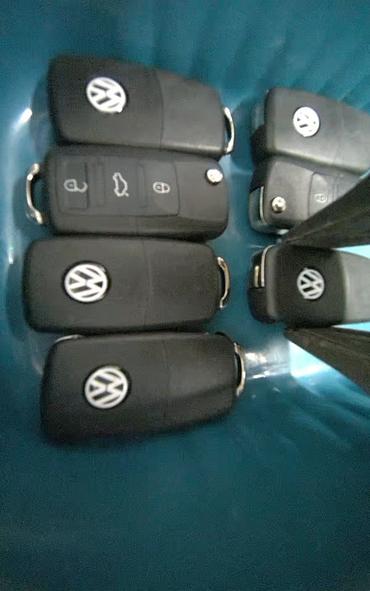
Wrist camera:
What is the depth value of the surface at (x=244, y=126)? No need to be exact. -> 97 mm.
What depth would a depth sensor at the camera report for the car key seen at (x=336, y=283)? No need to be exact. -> 86 mm.
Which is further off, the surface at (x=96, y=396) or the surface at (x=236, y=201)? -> The surface at (x=236, y=201).
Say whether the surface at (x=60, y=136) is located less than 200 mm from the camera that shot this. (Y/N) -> Y.
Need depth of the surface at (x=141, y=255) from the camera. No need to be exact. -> 71 mm.
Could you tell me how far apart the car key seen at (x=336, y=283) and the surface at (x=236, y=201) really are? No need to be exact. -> 54 mm.
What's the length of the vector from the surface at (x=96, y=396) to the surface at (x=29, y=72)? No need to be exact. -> 123 mm.
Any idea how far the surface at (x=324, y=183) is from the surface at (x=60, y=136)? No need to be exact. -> 101 mm.
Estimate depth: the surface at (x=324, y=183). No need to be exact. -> 90 mm.
